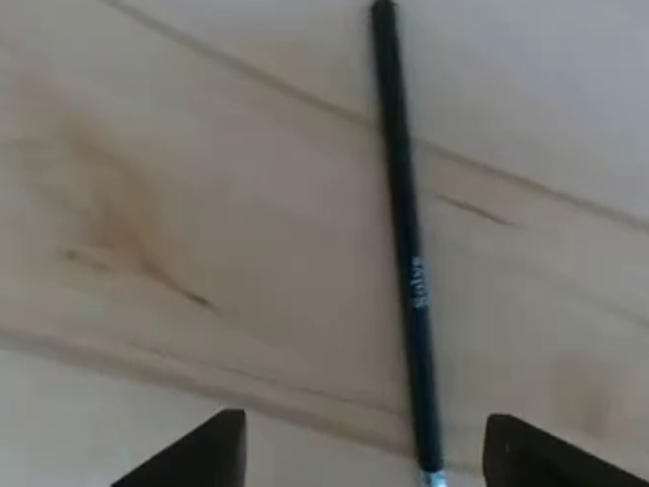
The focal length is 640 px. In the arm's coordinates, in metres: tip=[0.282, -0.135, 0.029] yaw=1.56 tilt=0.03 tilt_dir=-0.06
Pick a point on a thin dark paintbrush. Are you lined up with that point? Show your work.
Thin dark paintbrush: pixel (409, 268)
Spot straight below the gripper: (354, 343)
Gap right in the image ~ 0.011 m
Gap up in the image ~ 0.018 m
Image right, in the arm's axes = (cos(yaw), sin(yaw)) = (cos(1.56), sin(1.56)) = (0.011, 1.000)
Image up, in the arm's axes = (-sin(yaw), cos(yaw)) = (-1.000, 0.011)
Move = gap right * image right + gap up * image up = 0.011 * (0.011, 1.000) + 0.018 * (-1.000, 0.011) = (-0.018, 0.011) m
Goal = tip + move = (0.282, -0.135) + (-0.018, 0.011) = (0.264, -0.124) m
Distance to move = sqrt((-0.018)**2 + 0.011**2) = 0.021 m
Lined up (within 0.02 m)? 0.021 >= 0.02, so no
